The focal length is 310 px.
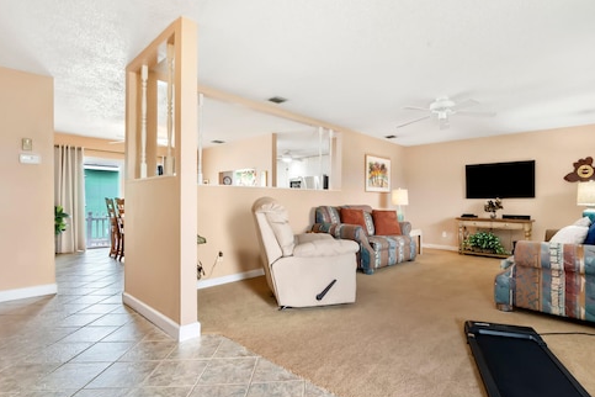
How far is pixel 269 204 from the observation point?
119 inches

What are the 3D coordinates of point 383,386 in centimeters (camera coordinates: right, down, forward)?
(47, 101, 161)

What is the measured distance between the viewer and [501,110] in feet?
13.7

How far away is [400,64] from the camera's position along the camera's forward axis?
299 centimetres

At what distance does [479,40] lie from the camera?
8.03 feet

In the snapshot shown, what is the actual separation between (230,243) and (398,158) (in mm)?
4566

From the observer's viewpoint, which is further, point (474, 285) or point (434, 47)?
point (474, 285)

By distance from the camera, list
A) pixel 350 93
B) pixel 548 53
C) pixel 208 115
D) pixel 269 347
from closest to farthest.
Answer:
1. pixel 269 347
2. pixel 548 53
3. pixel 350 93
4. pixel 208 115

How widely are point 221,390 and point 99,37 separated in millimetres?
2859

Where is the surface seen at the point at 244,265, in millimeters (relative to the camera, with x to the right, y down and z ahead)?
(-671, 904, 4243)

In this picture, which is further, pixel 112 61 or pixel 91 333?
pixel 112 61

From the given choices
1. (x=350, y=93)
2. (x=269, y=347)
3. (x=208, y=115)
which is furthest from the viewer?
(x=208, y=115)

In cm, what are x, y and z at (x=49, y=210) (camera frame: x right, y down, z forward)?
(-270, 14, 378)

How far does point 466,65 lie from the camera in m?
2.92

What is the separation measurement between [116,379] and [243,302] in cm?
139

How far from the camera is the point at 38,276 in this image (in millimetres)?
3650

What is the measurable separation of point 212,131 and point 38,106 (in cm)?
294

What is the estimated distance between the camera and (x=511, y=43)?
2.47m

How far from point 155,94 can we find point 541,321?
4045 mm

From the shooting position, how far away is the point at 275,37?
2.63 meters

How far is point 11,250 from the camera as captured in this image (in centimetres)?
354

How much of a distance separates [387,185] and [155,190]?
503 cm

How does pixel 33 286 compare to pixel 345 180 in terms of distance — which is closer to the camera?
pixel 33 286
